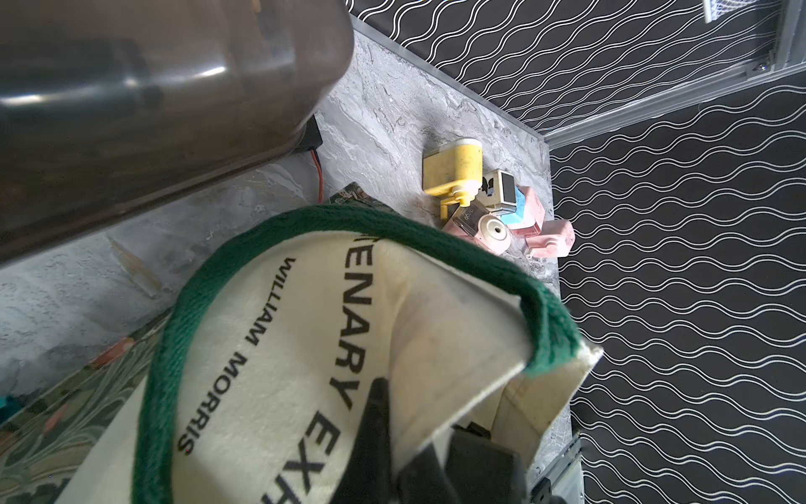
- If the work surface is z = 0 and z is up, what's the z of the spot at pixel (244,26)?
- 20.9 centimeters
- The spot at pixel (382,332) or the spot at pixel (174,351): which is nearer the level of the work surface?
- the spot at pixel (174,351)
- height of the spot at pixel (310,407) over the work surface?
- 18.2 centimeters
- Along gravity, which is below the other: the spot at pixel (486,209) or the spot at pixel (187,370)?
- the spot at pixel (486,209)
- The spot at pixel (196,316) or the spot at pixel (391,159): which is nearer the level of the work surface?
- the spot at pixel (391,159)
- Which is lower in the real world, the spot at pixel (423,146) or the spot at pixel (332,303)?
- the spot at pixel (423,146)
